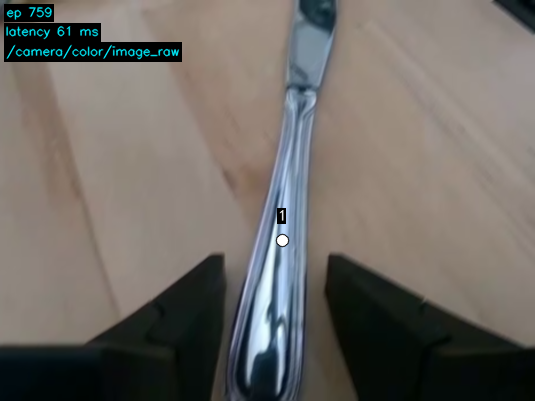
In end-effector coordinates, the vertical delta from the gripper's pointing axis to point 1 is 0.4 inches up.
